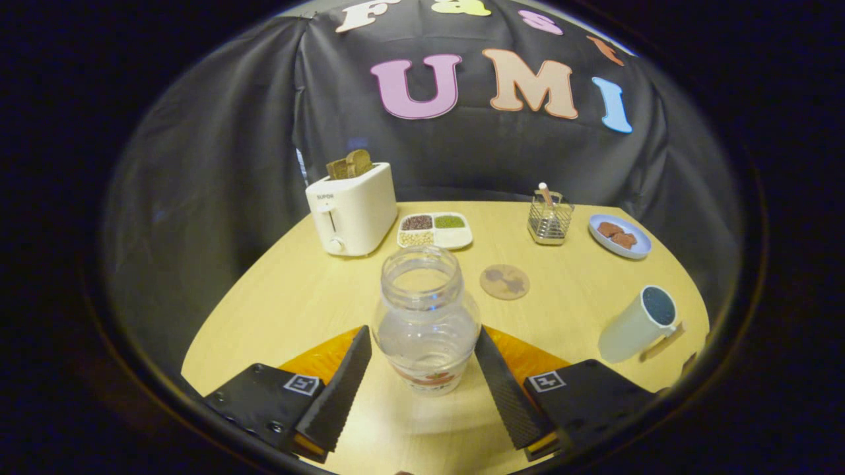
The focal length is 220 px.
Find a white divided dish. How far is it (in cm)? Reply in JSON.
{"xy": [450, 238], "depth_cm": 40.8}
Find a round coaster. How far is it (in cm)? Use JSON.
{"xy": [506, 284], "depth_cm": 31.3}
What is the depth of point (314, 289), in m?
0.32
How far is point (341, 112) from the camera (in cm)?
55.9
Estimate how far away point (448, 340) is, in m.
0.11
